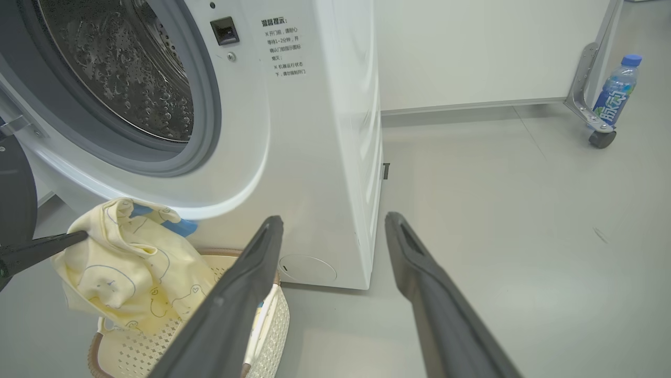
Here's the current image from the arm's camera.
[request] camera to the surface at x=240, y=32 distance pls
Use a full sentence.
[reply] From the lens, the surface at x=240, y=32 is about 9.1 inches away.
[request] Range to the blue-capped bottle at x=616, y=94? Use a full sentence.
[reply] The distance from the camera to the blue-capped bottle at x=616, y=94 is 26.5 inches.
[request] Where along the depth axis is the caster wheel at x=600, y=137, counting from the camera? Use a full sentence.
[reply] In camera coordinates, the caster wheel at x=600, y=137 has a depth of 26.3 inches.
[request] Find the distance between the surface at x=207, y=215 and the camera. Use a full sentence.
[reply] The distance from the camera to the surface at x=207, y=215 is 16.5 inches.
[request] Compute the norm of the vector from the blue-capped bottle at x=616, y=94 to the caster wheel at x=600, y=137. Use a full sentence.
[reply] The blue-capped bottle at x=616, y=94 and the caster wheel at x=600, y=137 sit about 5.3 inches from each other.
